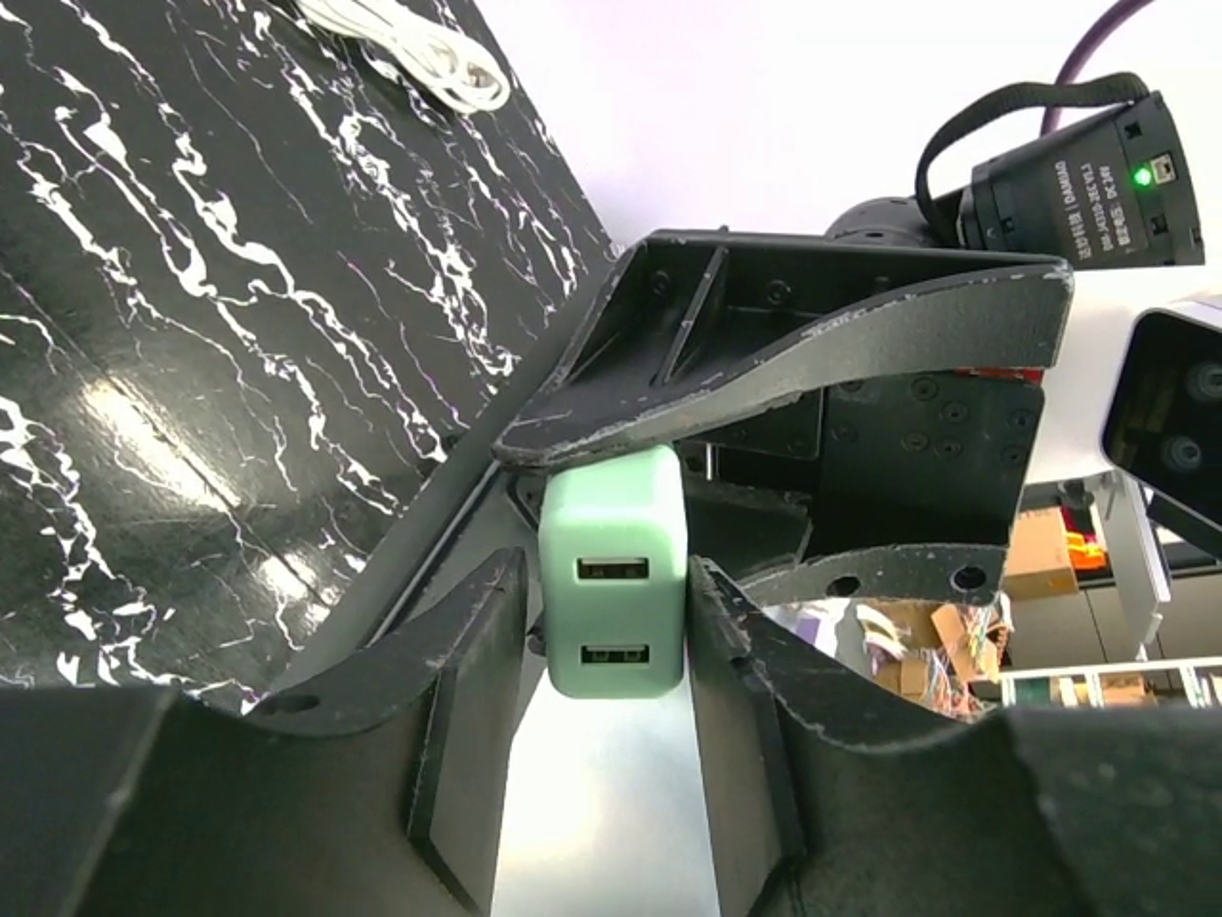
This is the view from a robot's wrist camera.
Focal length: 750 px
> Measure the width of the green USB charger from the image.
1.0 inches
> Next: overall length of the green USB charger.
1.7 inches
